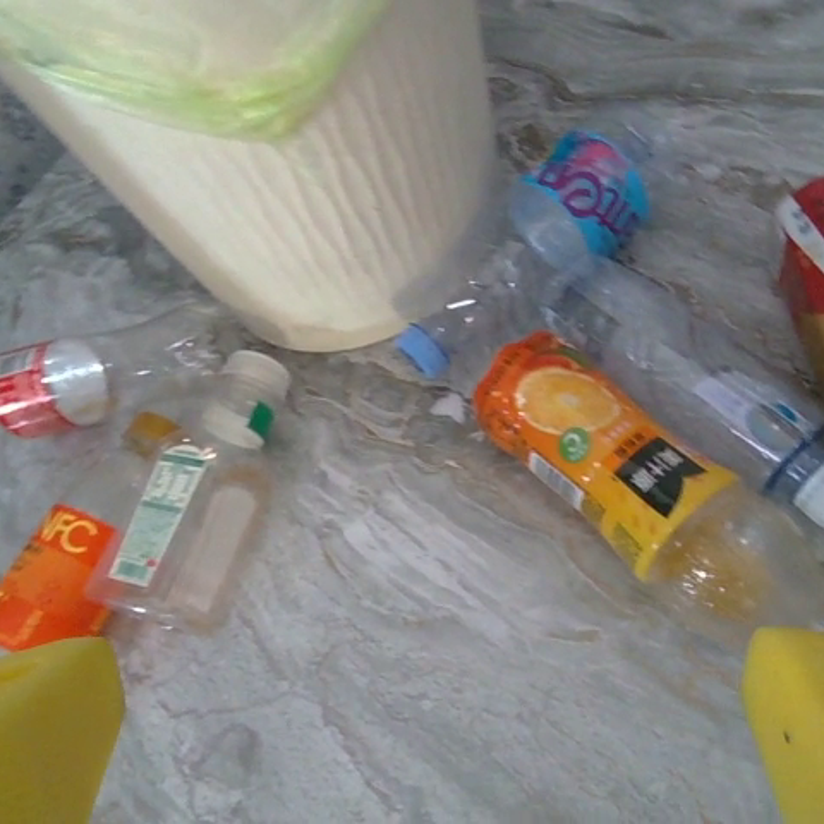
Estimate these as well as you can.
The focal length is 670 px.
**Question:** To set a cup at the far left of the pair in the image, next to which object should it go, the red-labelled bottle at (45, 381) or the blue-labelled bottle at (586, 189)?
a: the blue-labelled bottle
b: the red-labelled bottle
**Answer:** b

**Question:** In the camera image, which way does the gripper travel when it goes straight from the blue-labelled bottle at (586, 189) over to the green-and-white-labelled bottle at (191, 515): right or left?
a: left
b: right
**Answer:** a

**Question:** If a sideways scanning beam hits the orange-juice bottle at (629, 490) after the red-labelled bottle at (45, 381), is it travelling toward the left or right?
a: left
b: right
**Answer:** b

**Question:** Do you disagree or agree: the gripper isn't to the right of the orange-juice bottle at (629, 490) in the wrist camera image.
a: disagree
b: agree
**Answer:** b

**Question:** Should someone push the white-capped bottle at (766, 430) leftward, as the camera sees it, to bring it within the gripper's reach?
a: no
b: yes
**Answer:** b

